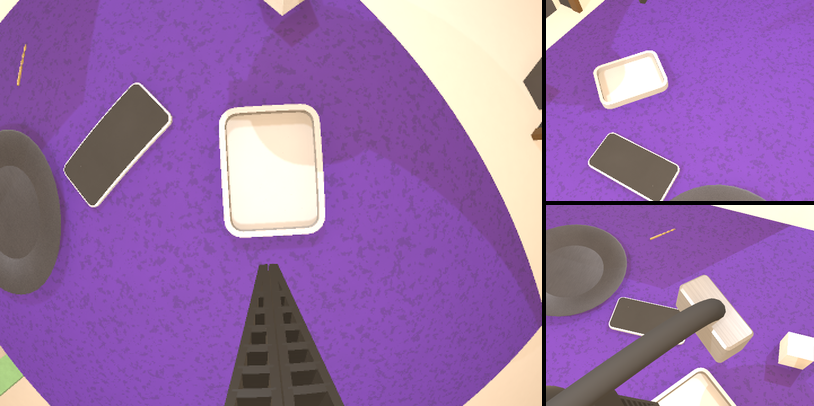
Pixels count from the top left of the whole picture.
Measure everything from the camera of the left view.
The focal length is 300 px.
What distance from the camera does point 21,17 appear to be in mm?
296

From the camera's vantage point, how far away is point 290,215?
0.323 metres

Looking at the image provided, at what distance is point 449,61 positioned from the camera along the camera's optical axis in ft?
3.487

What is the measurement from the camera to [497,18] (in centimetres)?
104.5

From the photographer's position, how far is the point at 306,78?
12.42 inches

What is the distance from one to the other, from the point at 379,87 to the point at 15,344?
2.212 feet

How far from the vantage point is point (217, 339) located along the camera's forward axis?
0.336 m

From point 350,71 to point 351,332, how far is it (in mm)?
313

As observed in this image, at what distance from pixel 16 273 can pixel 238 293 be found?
1.089ft

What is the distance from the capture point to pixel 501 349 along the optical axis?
0.349 metres

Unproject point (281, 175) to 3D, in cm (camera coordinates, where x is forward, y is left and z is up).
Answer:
(32.0, -1.2, 3.0)

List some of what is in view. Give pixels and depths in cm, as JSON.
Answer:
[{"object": "plate", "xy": [12, 212], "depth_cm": 31.6}, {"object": "phone", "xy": [116, 144], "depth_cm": 30.9}, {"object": "tray", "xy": [271, 170], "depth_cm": 31.9}]

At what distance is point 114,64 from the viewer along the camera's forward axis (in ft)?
1.014

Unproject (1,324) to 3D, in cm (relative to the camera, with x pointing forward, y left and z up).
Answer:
(33.3, 45.5, -20.9)

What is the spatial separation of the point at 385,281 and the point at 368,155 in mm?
150
